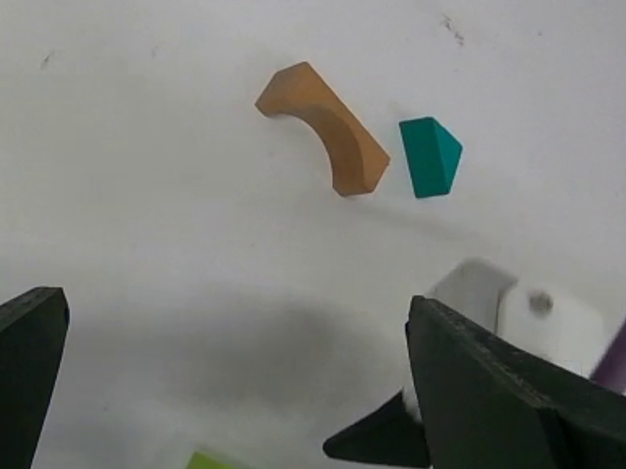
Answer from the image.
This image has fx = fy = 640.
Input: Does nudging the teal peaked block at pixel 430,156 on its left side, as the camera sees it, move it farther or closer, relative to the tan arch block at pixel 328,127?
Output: Farther.
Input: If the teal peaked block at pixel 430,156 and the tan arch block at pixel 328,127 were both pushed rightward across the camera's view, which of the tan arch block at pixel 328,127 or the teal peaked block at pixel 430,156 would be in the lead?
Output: The teal peaked block.
